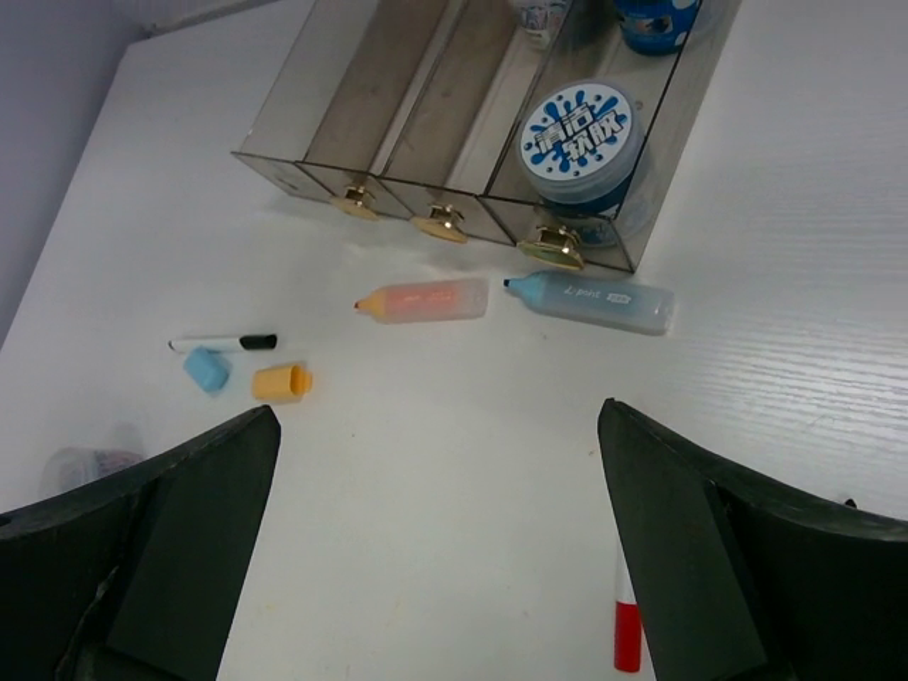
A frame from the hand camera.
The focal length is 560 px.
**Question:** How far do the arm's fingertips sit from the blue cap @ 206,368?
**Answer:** About 35.9 cm.

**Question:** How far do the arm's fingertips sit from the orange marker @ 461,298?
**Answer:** About 21.8 cm.

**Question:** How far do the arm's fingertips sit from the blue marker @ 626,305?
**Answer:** About 19.2 cm.

